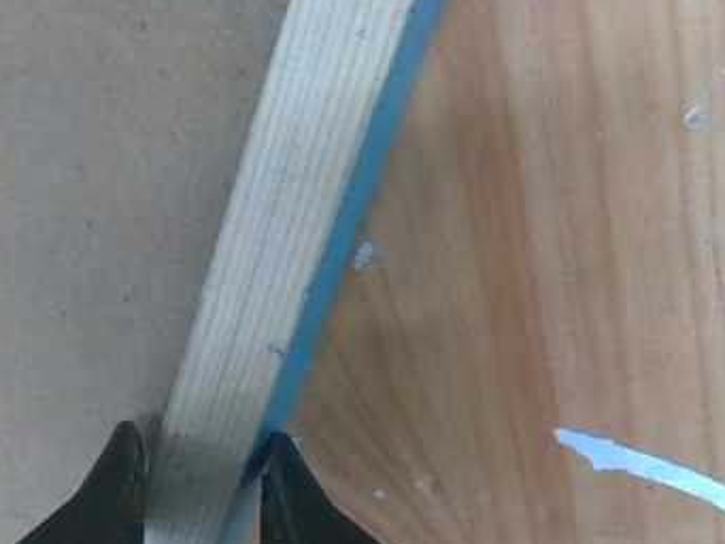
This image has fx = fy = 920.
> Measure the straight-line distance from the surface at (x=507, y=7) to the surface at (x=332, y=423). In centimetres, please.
Close to 6.7 cm.
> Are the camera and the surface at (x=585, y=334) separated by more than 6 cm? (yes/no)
yes
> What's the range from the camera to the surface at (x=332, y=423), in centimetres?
14.8 cm or so.
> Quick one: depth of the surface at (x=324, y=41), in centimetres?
11.9 cm from the camera.
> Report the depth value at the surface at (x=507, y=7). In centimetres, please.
About 12.5 cm from the camera.
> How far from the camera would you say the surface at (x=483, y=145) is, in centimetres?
The camera is 13.1 cm from the surface at (x=483, y=145).
